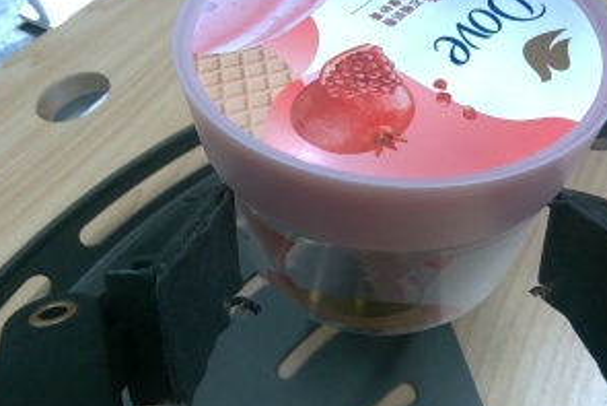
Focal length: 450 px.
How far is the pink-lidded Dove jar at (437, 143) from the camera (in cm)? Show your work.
Real size ≈ 6.6 cm
Edges: (202, 143), (589, 143)
Size in the image = 589 − 202 = 387 px
Depth = focal length × real size / size in the image = 450 × 6.6 / 387 = 7.7 cm
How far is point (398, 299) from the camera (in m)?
0.110
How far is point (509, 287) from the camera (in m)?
0.200
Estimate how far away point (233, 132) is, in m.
0.071
